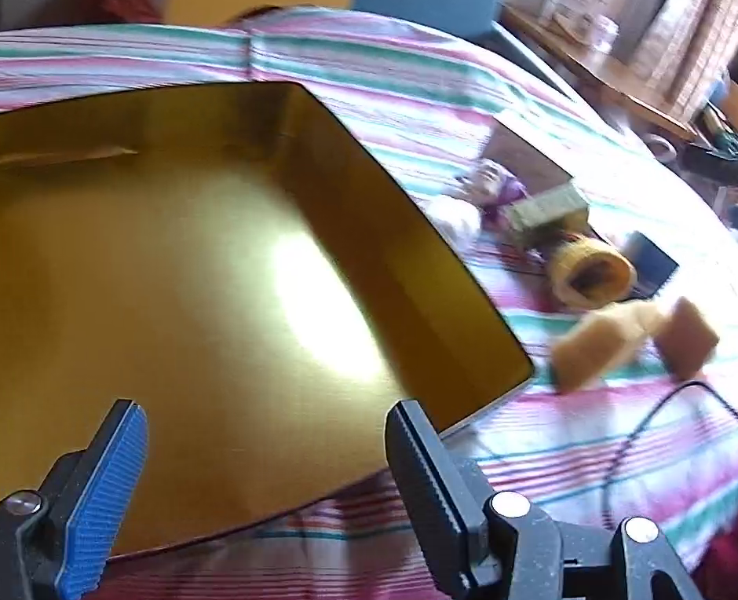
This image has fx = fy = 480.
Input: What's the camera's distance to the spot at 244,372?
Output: It's 232 mm away.
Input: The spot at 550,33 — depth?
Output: Estimated at 1160 mm.
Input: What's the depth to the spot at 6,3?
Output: About 630 mm.
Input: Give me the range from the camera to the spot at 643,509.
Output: I'd estimate 264 mm.
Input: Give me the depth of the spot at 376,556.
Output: 196 mm or so.
